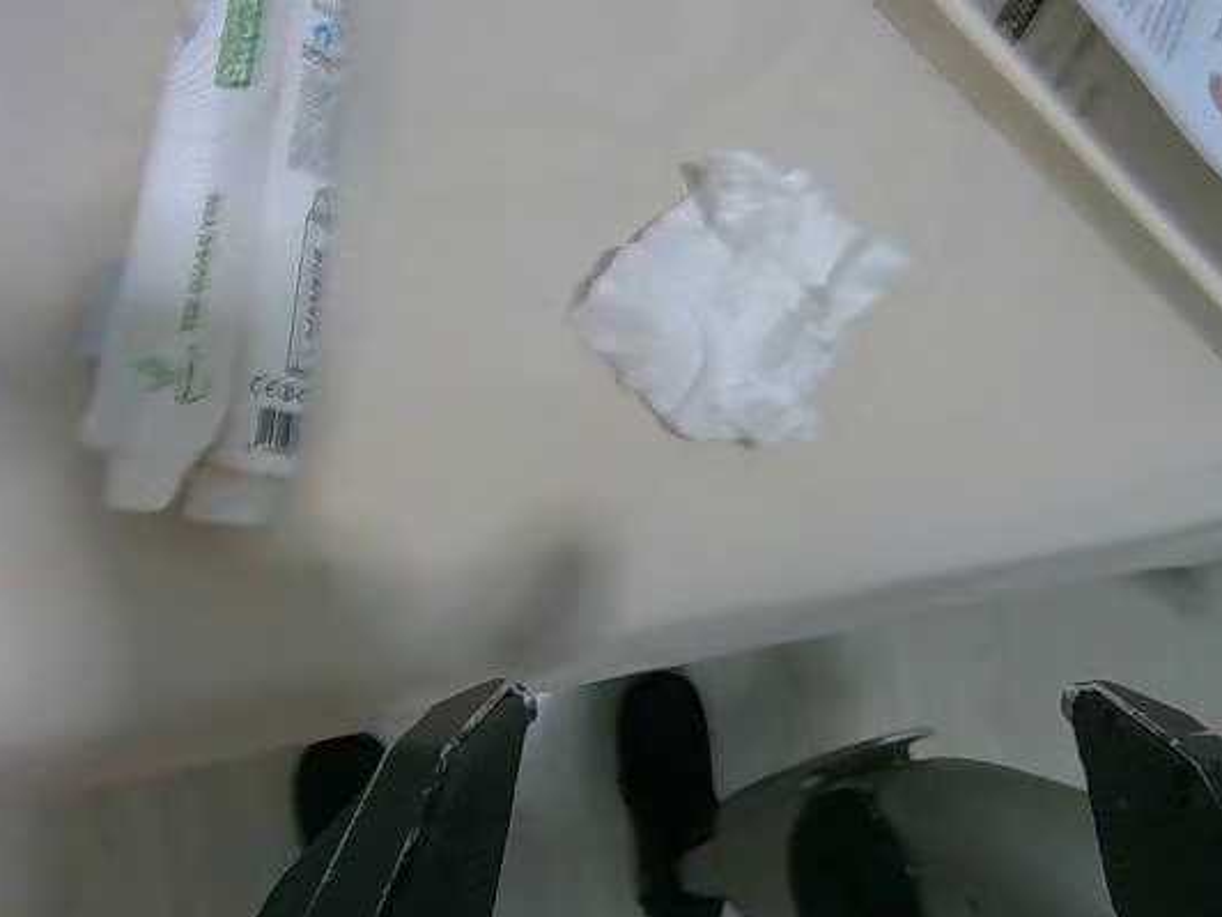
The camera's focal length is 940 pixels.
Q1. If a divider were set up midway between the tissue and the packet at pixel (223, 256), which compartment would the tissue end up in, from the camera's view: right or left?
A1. Right

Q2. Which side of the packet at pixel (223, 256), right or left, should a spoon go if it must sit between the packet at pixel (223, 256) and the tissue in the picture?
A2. Right

